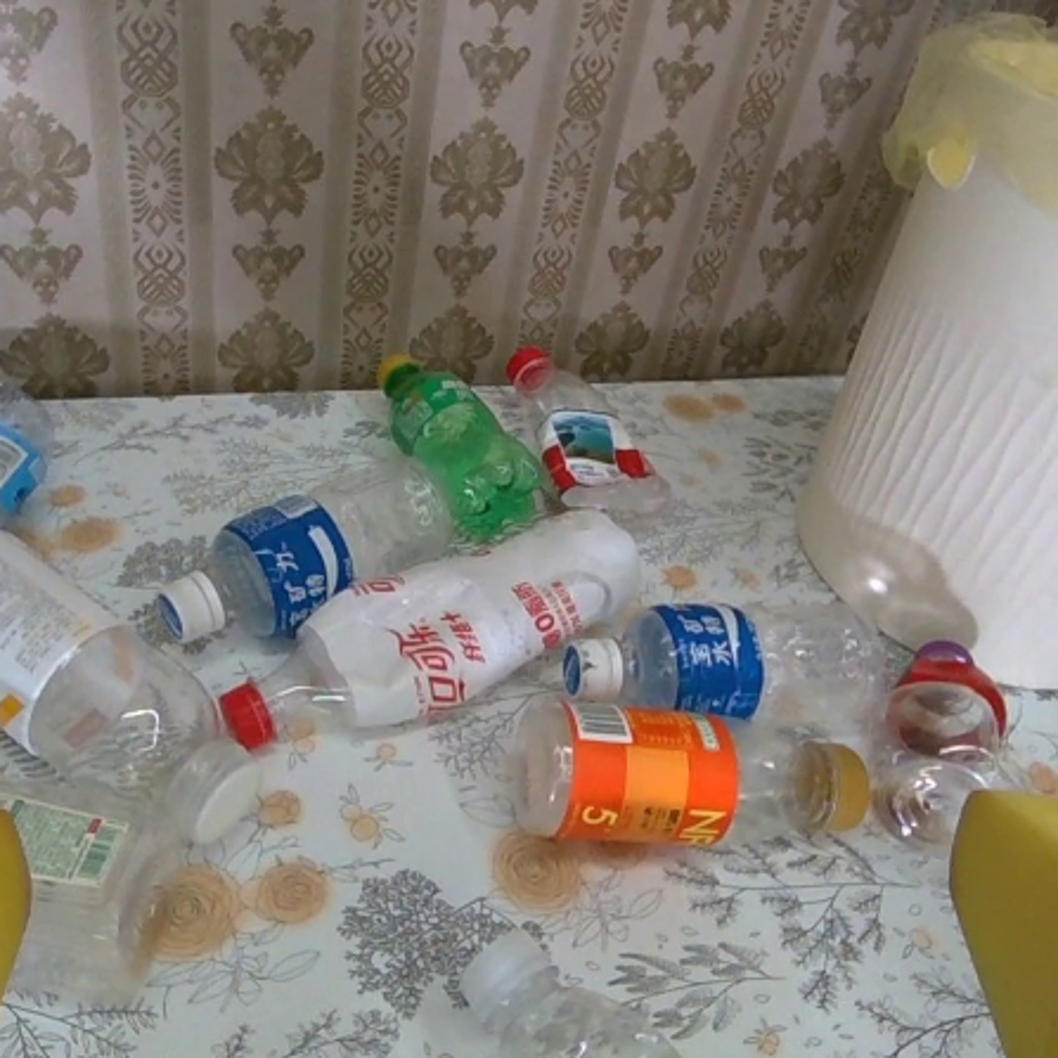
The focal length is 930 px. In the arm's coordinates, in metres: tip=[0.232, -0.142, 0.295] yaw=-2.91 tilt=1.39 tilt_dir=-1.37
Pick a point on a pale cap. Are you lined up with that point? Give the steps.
Pale cap: at (507, 971)
Going straight down, the gripper lands: below the image
Offset right in the image ~ 0.048 m
Offset up in the image ~ 0.107 m
Image right, in the arm's axes = (cos(yaw), sin(yaw)) = (cos(-2.91), sin(-2.91)) = (-0.973, -0.230)
Image up, in the arm's axes = (-sin(yaw), cos(yaw)) = (0.230, -0.973)
Move = offset right * image right + offset up * image up = 0.048 * (-0.973, -0.230) + 0.107 * (0.230, -0.973) = (-0.022, -0.115) m
New position = tip + move = (0.232, -0.142) + (-0.022, -0.115) = (0.210, -0.257) m
Length of the move = sqrt((-0.022)**2 + (-0.115)**2) = 0.117 m
Lined up (within 0.02 m)? 0.117 >= 0.02, so no
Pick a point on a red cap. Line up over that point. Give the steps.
Red cap: at (247, 713)
Going straight down, the gripper lands: below the image
Offset right in the image ~ -0.064 m
Offset up in the image ~ 0.224 m
Image right, in the arm's axes = (cos(yaw), sin(yaw)) = (cos(-2.91), sin(-2.91)) = (-0.973, -0.230)
Image up, in the arm's axes = (-sin(yaw), cos(yaw)) = (0.230, -0.973)
Move = offset right * image right + offset up * image up = -0.064 * (-0.973, -0.230) + 0.224 * (0.230, -0.973) = (0.114, -0.203) m
New position = tip + move = (0.232, -0.142) + (0.114, -0.203) = (0.346, -0.345) m
Length of the move = sqrt(0.114**2 + (-0.203)**2) = 0.233 m
Lined up already (within 0.02 m)? 0.233 >= 0.02, so no
